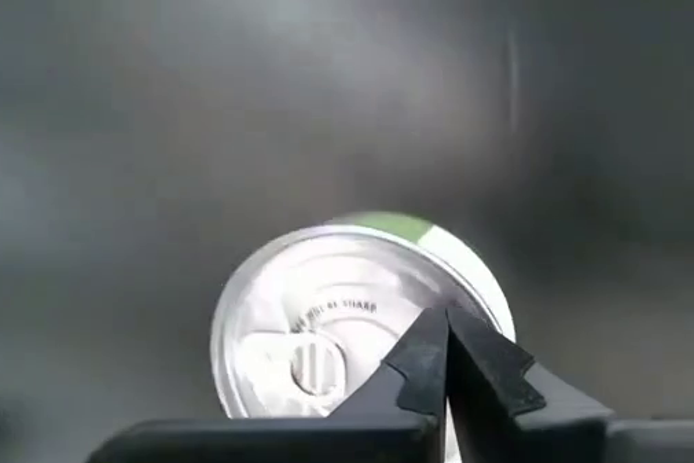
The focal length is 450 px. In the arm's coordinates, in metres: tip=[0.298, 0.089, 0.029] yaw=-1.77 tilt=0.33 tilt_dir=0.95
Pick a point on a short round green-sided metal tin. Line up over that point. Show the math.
Short round green-sided metal tin: at (357, 330)
Spot straight below the gripper: (473, 283)
Gap right in the picture: about -0.025 m
Gap up in the picture: about -0.005 m
Picture right, in the arm's axes = (cos(yaw), sin(yaw)) = (cos(-1.77), sin(-1.77)) = (-0.198, -0.980)
Picture up, in the arm's axes = (-sin(yaw), cos(yaw)) = (0.980, -0.198)
Move = gap right * picture right + gap up * picture up = -0.025 * (-0.198, -0.980) + (-0.005) * (0.980, -0.198) = (0.000, 0.025) m
Goal = tip + move = (0.298, 0.089) + (0.000, 0.025) = (0.298, 0.114) m
Length of the move = sqrt(0.000^2 + 0.025^2) = 0.025 m
Already lined up (within 0.02 m)? 0.025 >= 0.02, so no
